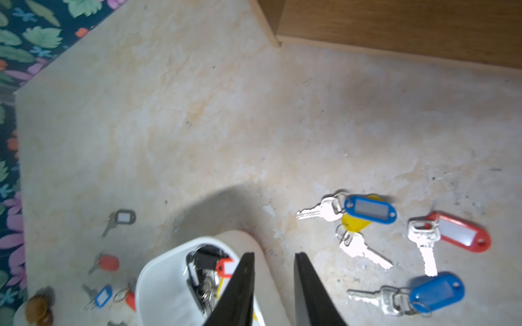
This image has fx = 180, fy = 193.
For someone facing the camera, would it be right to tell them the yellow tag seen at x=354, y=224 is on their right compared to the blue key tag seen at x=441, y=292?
yes
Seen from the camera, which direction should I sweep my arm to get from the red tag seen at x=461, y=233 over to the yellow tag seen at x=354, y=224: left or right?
left
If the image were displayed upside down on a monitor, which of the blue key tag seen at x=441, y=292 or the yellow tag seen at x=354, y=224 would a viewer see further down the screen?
the yellow tag
